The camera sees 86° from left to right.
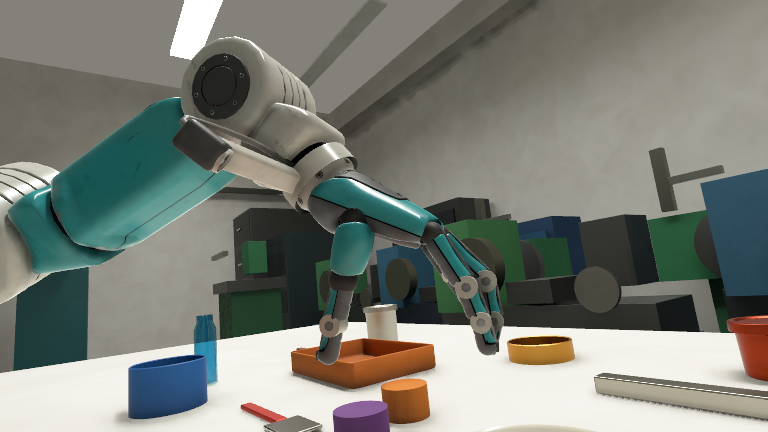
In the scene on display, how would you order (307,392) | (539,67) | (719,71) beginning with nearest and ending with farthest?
(307,392) → (719,71) → (539,67)

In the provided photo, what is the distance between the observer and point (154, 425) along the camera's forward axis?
0.403 m

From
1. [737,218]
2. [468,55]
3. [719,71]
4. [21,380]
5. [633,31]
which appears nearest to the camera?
[21,380]

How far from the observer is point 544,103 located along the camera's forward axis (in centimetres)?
464.2

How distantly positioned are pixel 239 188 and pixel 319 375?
692.8 centimetres

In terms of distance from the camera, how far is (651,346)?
535mm

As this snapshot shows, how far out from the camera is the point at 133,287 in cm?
602.1

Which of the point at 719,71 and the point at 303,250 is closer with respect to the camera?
the point at 719,71

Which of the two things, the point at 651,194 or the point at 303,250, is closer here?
the point at 651,194

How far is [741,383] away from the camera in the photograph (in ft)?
1.153

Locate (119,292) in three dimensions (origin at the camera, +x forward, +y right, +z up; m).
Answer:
(5.913, -3.789, -1.096)

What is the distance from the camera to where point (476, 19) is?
5094 mm

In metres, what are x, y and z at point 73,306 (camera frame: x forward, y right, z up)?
(4.141, -3.115, -0.908)

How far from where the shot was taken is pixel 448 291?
2.605 metres

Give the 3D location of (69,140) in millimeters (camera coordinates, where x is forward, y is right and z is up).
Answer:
(5924, -4514, 1084)

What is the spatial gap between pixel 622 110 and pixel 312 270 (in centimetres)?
413.5

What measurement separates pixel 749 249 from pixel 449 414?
221.1 centimetres

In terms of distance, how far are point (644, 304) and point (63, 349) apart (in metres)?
4.901

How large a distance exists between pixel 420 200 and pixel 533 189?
201.3cm

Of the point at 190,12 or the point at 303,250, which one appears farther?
the point at 303,250

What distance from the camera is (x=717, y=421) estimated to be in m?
0.278

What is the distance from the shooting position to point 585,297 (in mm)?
1852

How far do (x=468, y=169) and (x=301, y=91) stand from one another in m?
5.488
